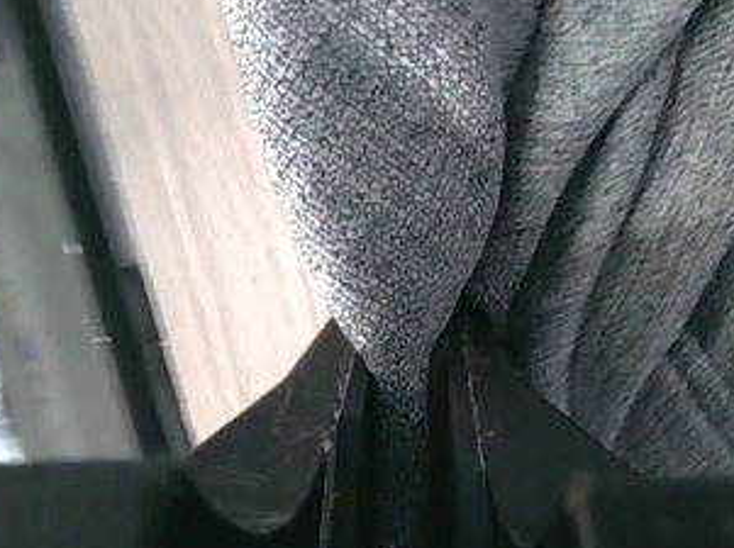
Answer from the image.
The Euclidean distance from the surface at (486, 429) to the surface at (181, 347) measures 175 millimetres.
Seen from the camera, of the surface at (554, 271) and the surface at (171, 164) the further one is the surface at (171, 164).
The distance from the camera to the surface at (181, 347) comes out to 257 millimetres.
From the viewpoint of this photo, the surface at (537, 47) is 120 millimetres away.
Along the camera's viewing axis, the surface at (352, 254) is 114 millimetres out.
The depth at the surface at (486, 429) is 93 millimetres.
